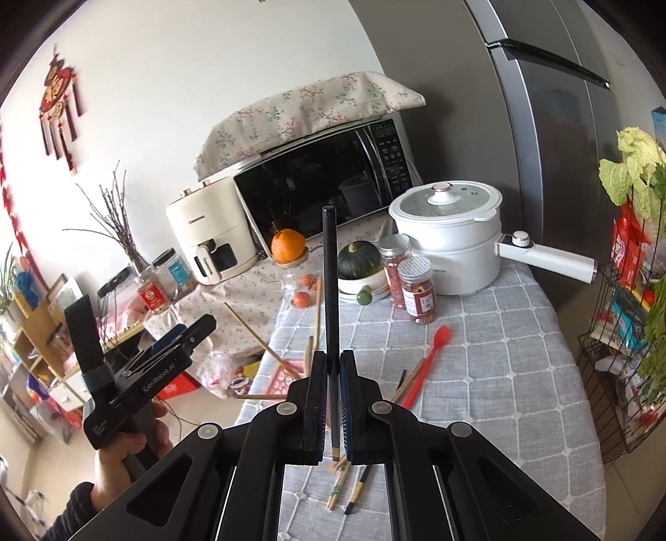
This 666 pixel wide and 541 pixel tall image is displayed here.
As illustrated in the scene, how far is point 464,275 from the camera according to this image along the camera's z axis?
435 mm

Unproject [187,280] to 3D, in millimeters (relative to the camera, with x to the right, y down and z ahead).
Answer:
(-481, -40, 736)

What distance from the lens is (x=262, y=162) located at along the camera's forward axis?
1.792ft

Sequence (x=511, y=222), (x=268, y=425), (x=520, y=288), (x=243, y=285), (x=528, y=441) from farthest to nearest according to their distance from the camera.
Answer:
(x=243, y=285) > (x=511, y=222) > (x=520, y=288) > (x=528, y=441) > (x=268, y=425)

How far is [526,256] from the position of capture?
1.174 ft

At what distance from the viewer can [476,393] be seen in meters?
0.313

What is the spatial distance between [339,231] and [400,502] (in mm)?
717

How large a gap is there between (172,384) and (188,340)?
3.361ft

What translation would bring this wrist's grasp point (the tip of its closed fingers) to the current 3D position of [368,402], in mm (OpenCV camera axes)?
(11, 2, -45)

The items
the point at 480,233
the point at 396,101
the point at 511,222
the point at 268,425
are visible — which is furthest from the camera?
the point at 511,222

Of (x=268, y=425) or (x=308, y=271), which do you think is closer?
(x=268, y=425)

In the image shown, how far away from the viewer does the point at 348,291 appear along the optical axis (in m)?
0.546

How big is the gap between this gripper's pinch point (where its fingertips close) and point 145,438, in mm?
185

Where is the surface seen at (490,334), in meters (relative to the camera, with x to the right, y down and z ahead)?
(0.267, 0.071, 0.379)

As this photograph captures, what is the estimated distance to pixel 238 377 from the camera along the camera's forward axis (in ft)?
2.686

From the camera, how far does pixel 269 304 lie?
0.788m

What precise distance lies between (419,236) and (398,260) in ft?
0.185

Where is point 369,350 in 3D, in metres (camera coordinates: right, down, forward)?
(0.063, 0.105, 0.460)

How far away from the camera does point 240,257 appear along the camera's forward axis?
0.722m

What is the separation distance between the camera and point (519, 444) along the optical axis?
0.222 m

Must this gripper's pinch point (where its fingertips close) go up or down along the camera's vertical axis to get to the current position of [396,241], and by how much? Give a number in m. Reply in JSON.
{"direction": "up", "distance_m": 0.129}

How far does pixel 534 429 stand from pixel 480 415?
0.087m

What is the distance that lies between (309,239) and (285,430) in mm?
637

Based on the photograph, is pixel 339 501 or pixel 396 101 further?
pixel 396 101

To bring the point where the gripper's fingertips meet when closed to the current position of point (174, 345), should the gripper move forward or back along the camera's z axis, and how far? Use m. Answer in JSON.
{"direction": "forward", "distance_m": 0.048}

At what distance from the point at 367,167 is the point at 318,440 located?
658 millimetres

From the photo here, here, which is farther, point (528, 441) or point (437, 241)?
point (437, 241)
